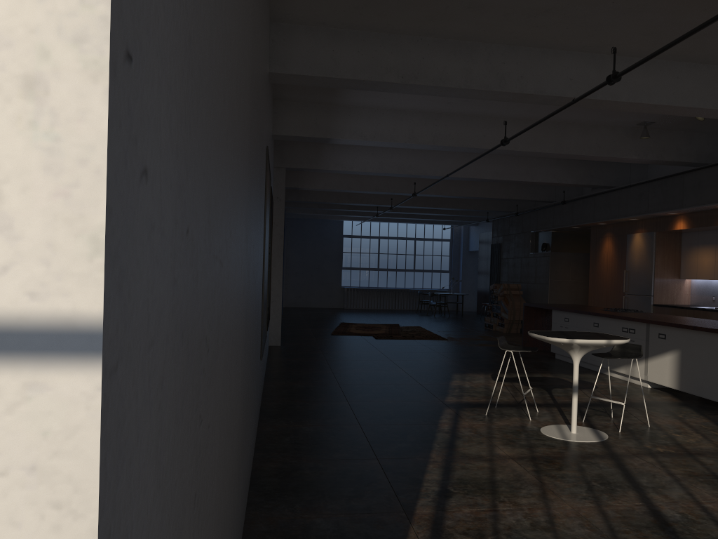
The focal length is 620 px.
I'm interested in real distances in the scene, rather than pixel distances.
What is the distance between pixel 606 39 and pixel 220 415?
6086 mm

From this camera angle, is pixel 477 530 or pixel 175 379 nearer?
pixel 175 379

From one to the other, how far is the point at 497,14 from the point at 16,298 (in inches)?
239

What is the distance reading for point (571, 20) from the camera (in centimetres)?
599

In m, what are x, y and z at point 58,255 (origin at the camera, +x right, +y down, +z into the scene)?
(-0.31, -0.03, 0.58)

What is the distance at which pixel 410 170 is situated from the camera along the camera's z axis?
40.7ft

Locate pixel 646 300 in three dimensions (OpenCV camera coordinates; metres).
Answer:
(5.11, 0.33, 12.17)

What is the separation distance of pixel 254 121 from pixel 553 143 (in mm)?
7294

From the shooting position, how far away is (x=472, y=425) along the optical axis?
20.2 feet

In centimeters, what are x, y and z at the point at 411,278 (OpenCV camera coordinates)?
(111, -20, 2598)

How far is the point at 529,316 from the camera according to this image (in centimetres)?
1265

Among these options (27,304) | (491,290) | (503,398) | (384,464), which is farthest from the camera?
(491,290)

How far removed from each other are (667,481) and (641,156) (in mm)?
6866

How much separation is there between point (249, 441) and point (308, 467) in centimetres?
79

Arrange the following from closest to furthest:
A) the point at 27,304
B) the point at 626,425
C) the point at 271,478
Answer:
the point at 27,304 < the point at 271,478 < the point at 626,425

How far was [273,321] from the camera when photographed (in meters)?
12.1

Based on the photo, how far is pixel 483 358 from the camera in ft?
36.5

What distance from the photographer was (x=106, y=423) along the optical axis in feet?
2.00

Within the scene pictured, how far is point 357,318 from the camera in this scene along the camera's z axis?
65.9 feet

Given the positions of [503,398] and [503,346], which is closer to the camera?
[503,346]

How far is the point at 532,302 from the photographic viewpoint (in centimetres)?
1653

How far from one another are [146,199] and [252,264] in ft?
9.81

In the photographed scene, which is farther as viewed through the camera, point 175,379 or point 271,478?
point 271,478
